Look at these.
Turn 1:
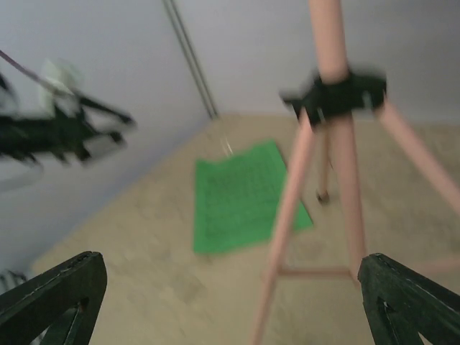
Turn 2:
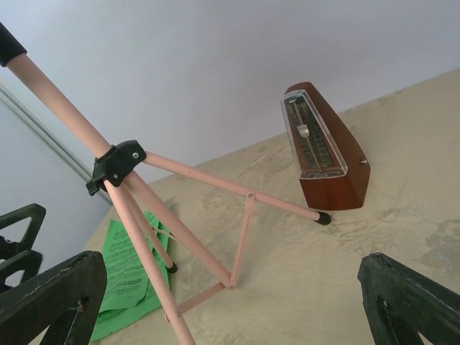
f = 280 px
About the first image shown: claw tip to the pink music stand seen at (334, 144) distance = 168 millimeters
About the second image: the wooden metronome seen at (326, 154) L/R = Right
